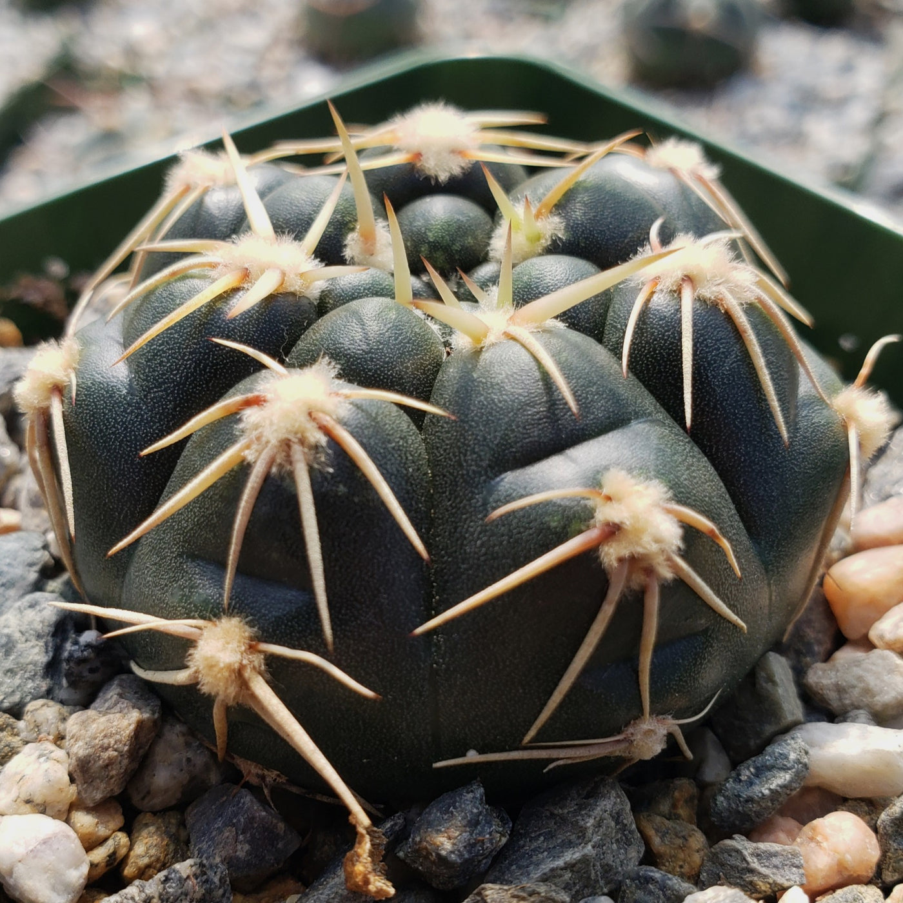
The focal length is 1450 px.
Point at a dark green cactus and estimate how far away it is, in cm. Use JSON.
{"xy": [442, 458], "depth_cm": 9.5}
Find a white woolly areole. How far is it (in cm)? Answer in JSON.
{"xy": [702, 271], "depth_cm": 10.0}
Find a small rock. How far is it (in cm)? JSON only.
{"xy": [111, 738], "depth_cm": 10.5}
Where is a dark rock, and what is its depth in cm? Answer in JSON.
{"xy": [239, 834], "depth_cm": 10.3}
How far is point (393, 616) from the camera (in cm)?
9.4
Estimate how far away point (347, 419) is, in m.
0.091
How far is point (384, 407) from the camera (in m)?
0.094
